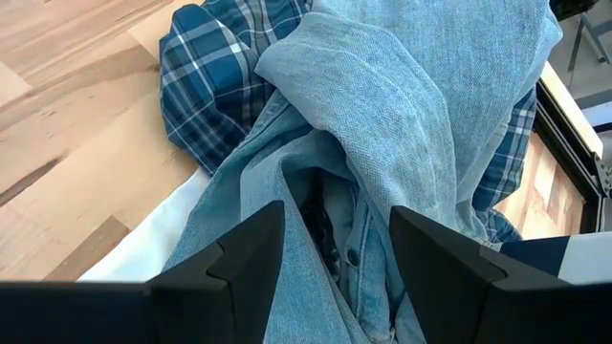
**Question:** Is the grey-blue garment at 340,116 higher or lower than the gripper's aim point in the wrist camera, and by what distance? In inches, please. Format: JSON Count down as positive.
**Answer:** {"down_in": -1.2}

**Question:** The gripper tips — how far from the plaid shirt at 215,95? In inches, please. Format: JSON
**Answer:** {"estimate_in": 5.1}

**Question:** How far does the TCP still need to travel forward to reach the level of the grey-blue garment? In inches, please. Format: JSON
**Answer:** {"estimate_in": 1.7}

